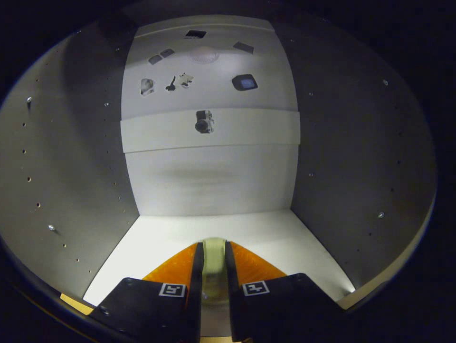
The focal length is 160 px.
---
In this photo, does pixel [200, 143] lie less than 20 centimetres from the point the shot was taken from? No
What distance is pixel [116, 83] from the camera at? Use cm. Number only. 18.9
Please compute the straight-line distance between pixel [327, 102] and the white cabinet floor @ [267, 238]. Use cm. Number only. 25.3
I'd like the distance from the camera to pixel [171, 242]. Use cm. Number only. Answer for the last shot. 21.1
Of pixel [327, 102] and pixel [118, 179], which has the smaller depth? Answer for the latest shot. pixel [327, 102]
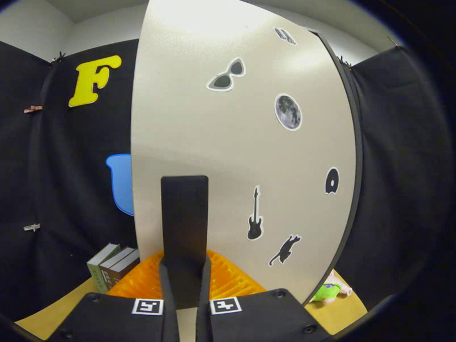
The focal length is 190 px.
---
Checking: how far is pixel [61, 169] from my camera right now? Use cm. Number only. 67.5
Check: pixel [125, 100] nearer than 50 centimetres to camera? No
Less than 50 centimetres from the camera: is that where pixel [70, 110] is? No
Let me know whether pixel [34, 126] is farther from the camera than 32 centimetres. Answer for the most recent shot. Yes
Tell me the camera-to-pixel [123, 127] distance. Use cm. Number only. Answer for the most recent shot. 72.0
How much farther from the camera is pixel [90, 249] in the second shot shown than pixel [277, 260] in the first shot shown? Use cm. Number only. 53.6
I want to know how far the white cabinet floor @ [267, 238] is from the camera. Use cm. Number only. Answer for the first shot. 22.1
